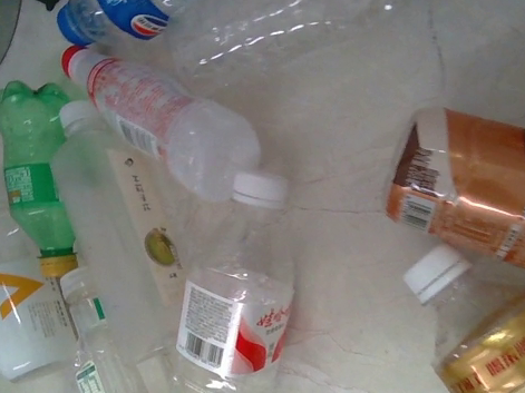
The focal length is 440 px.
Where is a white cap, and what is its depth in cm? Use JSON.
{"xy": [441, 266], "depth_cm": 20.7}
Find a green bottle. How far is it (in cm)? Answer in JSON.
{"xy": [26, 113], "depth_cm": 34.7}
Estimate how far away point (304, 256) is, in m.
0.291
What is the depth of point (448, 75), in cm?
23.4
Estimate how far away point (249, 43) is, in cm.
28.5
